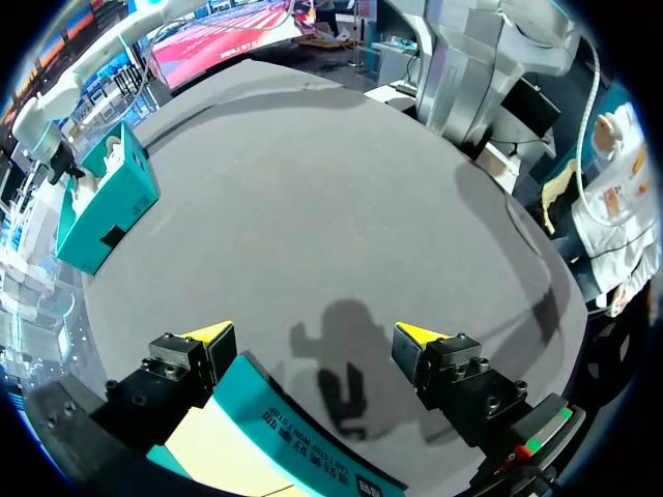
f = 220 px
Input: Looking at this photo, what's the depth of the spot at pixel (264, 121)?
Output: 0.473 m from the camera.
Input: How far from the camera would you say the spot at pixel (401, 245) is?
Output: Estimated at 0.335 m.
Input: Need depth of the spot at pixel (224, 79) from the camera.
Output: It's roughly 0.638 m from the lens.
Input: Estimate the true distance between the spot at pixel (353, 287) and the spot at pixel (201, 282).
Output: The distance is about 0.246 m.
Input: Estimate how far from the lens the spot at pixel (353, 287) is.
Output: About 0.313 m.
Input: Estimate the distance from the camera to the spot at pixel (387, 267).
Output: Approximately 0.322 m.
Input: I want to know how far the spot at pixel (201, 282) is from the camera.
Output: 0.320 m, roughly.
